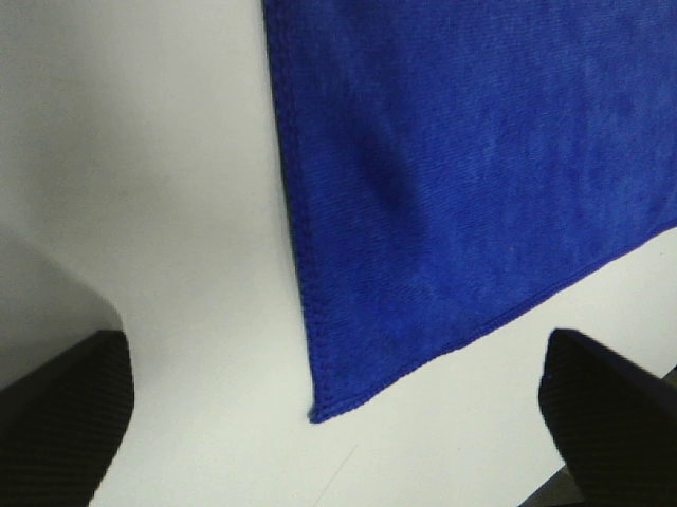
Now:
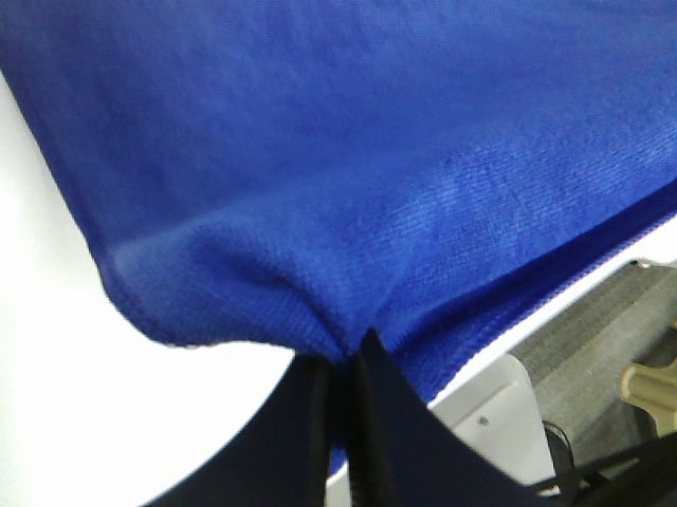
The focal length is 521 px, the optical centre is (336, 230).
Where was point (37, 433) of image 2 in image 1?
out of view
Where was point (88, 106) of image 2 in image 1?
[355, 228]
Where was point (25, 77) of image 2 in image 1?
[299, 189]
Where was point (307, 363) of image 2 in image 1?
on the gripper
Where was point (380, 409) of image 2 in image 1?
on the gripper
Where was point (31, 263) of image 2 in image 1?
[246, 409]
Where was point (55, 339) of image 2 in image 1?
[249, 492]
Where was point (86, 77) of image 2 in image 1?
[360, 192]
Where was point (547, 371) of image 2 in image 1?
hidden
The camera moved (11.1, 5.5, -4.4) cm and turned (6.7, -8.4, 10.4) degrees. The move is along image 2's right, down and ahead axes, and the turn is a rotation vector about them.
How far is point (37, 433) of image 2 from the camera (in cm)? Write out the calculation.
Same point in image 1: out of view, so can't triangulate
Depth by eye ≈ 18.5 cm
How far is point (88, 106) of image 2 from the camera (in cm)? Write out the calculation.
Same point in image 1: (355, 228)
Lens distortion: small
Corrected for the turn = (355, 228) rotated by (-6.7, 8.4, -10.4) degrees = (437, 279)
Disparity in x = 437 - 88 = 349 px
Pixels from centre = 437 - 336 = 101 px
Depth = (focal length * move right - pixels from centre * move ahead) / disparity = (521 * 11.1 - 101 * (-4.4)) / 349 = (5783.1 - (-444.4)) / 349 = 6227.5 / 349 = 17.8 cm
